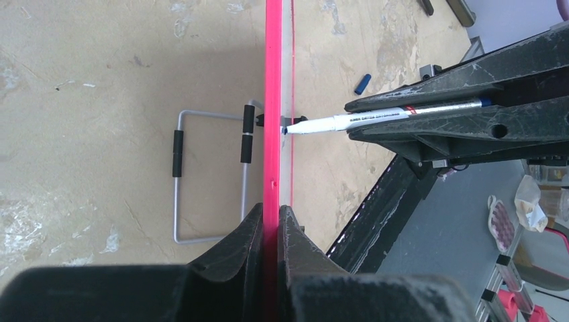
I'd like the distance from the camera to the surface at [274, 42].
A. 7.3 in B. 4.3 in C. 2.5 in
B
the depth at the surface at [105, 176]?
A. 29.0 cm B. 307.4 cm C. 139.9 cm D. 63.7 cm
A
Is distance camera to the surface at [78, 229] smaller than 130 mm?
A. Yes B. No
B
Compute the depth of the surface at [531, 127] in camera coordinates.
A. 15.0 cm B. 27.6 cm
A
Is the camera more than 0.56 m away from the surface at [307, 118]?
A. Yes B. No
B
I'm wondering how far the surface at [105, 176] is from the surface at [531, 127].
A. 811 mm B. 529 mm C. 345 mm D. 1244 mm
C
